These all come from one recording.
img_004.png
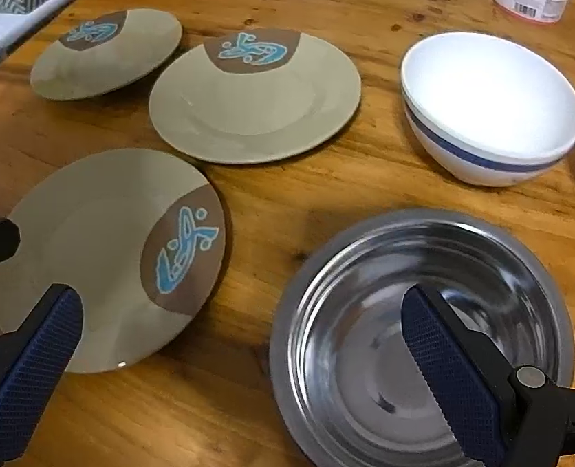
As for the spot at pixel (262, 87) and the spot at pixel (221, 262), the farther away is the spot at pixel (262, 87).
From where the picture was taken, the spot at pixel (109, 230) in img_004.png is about 9 in away.
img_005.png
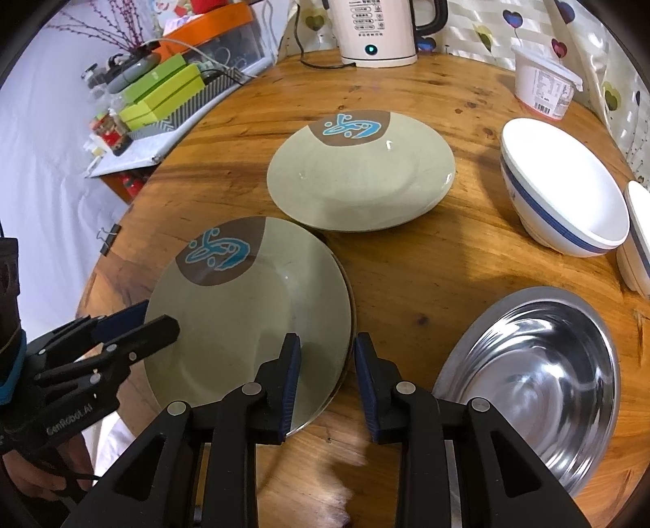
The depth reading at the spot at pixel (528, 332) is 4 in.
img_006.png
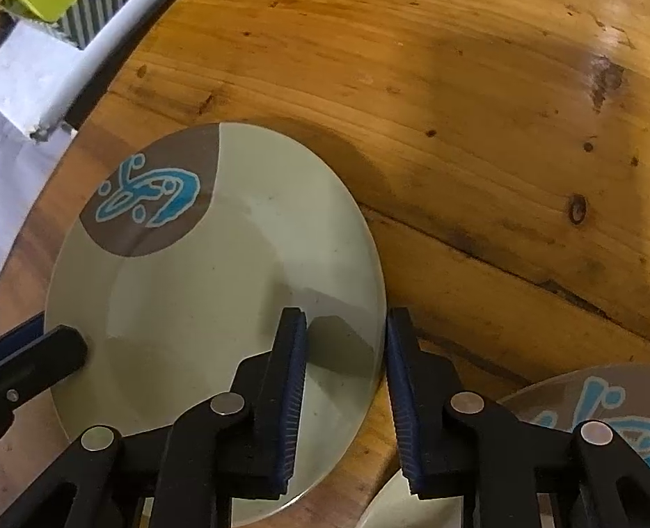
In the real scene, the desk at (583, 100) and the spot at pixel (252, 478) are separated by 7 in, point to point.
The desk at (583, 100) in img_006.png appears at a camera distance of 5 in.
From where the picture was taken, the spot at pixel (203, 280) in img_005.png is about 6 in away.
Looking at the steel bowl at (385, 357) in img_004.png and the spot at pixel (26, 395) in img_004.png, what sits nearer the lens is the spot at pixel (26, 395) in img_004.png.
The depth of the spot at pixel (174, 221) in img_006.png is 6 in.
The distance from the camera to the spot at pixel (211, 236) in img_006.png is 6 in.
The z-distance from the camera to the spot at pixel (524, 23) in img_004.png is 14 in.
